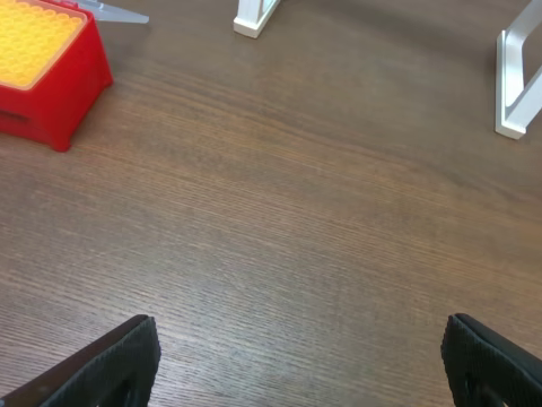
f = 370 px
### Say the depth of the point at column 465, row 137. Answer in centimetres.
The depth is 34.8 centimetres.

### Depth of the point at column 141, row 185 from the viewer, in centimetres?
About 28.0 centimetres.

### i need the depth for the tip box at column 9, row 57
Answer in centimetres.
About 24.9 centimetres from the camera.

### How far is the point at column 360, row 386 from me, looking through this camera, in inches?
I'd say 9.0 inches.

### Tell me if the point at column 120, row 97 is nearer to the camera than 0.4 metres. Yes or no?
yes

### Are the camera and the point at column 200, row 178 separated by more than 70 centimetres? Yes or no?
no

